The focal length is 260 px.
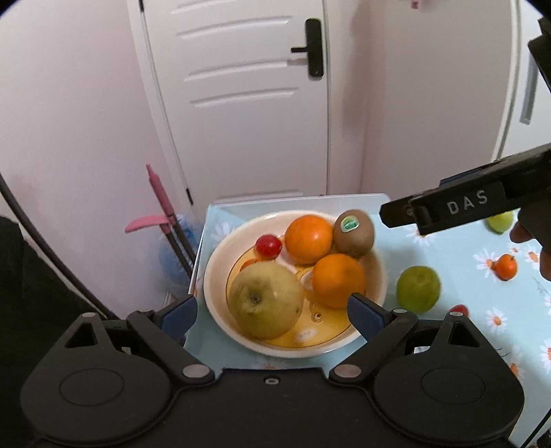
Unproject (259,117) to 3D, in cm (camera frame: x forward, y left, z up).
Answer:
(109.4, 6.1, 55.8)

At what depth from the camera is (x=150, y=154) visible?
1.041m

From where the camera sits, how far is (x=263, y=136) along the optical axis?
3.810 feet

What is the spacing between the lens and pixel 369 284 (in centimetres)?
27.1

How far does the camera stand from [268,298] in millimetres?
215

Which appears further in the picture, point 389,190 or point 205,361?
point 389,190

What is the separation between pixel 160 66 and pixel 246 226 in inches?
40.91

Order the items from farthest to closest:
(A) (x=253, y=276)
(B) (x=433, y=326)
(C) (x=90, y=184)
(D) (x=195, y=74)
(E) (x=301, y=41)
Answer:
(D) (x=195, y=74) → (E) (x=301, y=41) → (C) (x=90, y=184) → (A) (x=253, y=276) → (B) (x=433, y=326)

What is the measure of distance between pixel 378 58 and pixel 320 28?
270mm

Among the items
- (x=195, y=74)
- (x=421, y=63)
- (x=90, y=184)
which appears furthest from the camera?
(x=195, y=74)

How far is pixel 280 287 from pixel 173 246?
410 mm

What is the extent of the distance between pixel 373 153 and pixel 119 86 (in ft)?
3.755

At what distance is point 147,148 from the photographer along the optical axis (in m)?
1.015

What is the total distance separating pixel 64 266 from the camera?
32.8 cm

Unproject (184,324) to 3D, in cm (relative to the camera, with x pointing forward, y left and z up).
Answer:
(12.1, 4.5, -4.4)

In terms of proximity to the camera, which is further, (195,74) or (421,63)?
(195,74)

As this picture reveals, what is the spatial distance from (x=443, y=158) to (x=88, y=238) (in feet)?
3.426

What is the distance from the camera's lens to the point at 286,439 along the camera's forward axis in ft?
0.130

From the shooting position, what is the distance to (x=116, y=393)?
1.78 inches

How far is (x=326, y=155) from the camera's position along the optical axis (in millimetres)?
1236

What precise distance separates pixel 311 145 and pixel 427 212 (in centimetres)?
116.5

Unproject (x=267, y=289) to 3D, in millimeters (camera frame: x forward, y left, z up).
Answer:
(217, 4, -44)

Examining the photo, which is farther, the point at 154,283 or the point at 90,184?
the point at 154,283
